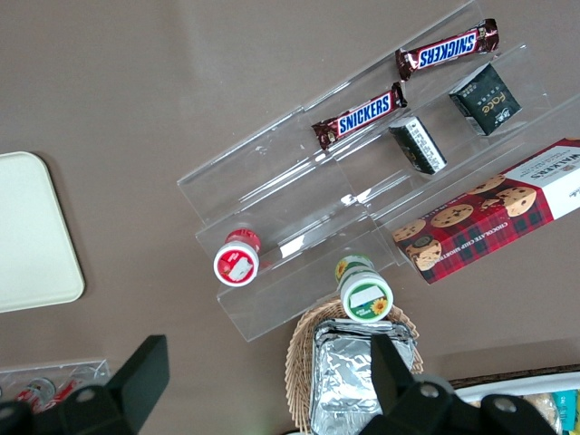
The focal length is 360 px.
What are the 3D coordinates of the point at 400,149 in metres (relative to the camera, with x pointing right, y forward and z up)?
(0.164, 0.565, 0.102)

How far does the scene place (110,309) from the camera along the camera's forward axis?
628mm

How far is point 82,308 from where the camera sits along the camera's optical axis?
626mm

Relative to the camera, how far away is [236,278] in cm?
41.1

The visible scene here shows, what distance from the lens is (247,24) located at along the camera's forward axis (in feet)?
1.714

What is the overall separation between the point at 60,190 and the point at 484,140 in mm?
669

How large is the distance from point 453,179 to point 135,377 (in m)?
0.557

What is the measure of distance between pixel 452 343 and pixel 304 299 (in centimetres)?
32.8

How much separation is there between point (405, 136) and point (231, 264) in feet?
0.863

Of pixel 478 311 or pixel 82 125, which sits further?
pixel 478 311

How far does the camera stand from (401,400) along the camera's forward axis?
0.324ft

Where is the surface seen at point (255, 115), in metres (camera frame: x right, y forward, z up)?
(-0.062, 0.551, 0.153)

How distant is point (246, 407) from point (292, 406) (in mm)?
115

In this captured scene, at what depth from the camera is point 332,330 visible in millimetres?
562

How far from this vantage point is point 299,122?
549 mm

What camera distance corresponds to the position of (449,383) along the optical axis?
0.654 meters

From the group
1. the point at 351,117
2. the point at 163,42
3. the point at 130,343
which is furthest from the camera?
the point at 130,343

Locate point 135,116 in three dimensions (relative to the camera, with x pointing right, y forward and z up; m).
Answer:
(-0.242, 0.546, 0.149)

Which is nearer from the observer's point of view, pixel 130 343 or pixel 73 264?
pixel 73 264

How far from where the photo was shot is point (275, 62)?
1.753 ft

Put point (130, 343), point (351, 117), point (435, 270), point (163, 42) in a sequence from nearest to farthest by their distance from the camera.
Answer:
point (435, 270) < point (351, 117) < point (163, 42) < point (130, 343)

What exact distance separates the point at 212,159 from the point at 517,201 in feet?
1.351
